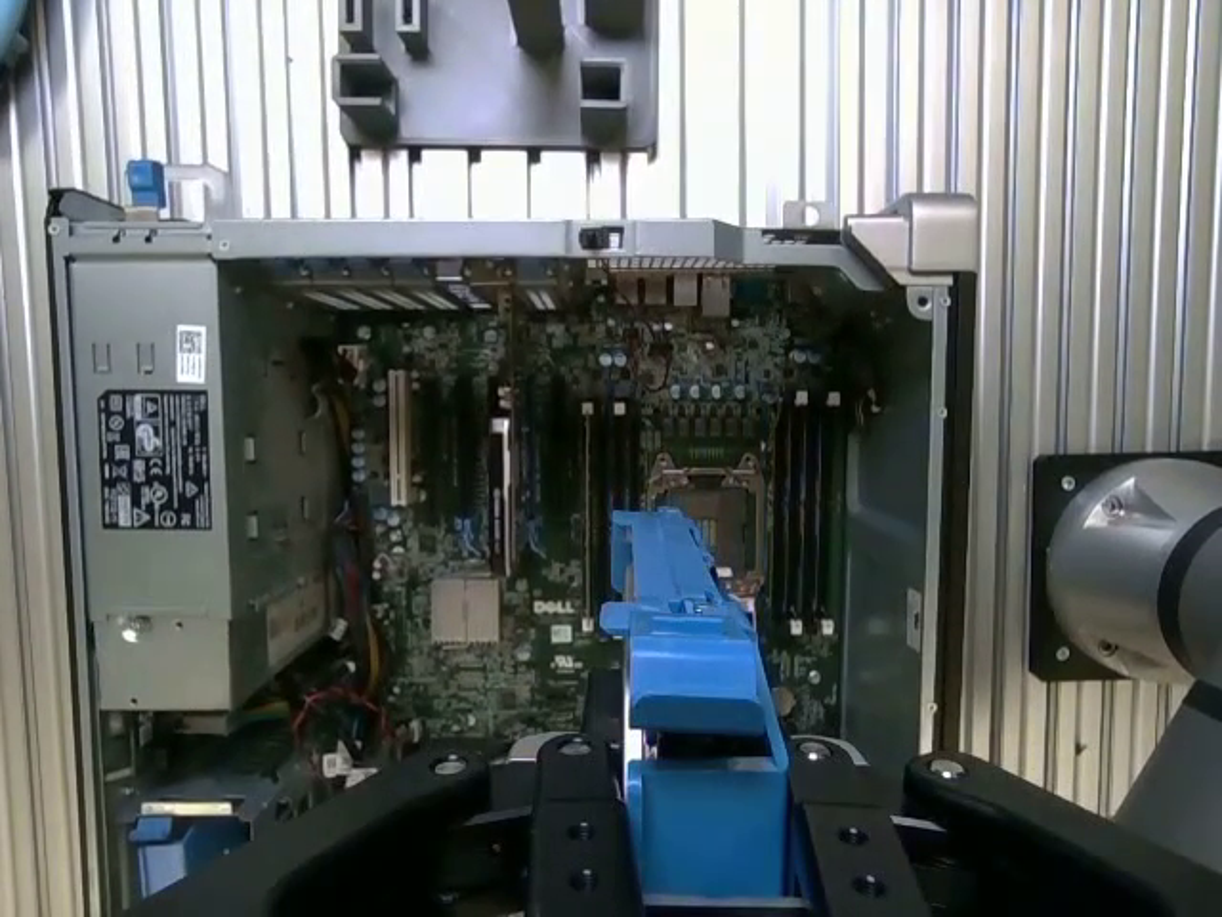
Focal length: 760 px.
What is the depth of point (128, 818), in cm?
36.6
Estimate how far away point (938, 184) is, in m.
0.506
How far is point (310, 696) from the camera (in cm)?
45.5
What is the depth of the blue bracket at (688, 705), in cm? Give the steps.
Real size ≈ 2.1 cm
Endpoints: (629, 714), (770, 693)
Size in the image = √((770 - 629)² + (714 - 693)²) = 143 px
Depth = focal length · real size / size in the image = 760 · 2.1 / 143 = 11.2 cm
